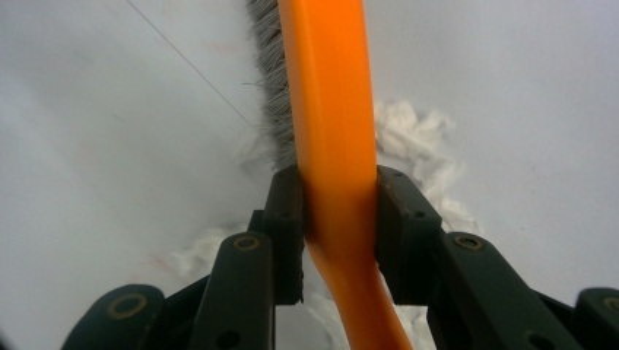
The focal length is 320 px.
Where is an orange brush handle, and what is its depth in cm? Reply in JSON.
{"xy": [323, 26], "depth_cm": 8.5}
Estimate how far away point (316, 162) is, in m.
0.091
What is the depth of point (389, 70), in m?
0.169
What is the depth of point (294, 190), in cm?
9.0
